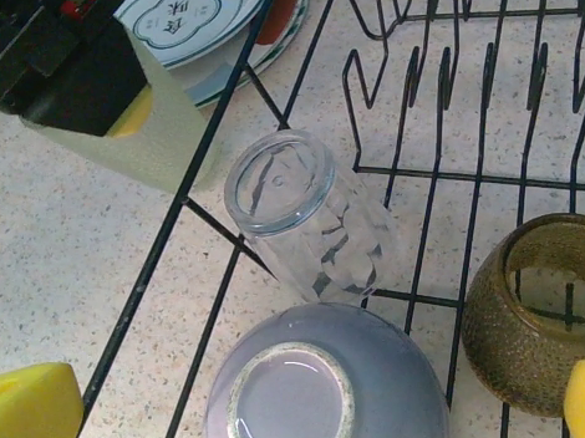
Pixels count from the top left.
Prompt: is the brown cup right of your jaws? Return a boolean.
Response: true

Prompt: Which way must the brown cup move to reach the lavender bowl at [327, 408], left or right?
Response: left

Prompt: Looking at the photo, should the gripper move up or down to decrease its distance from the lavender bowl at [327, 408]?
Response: down

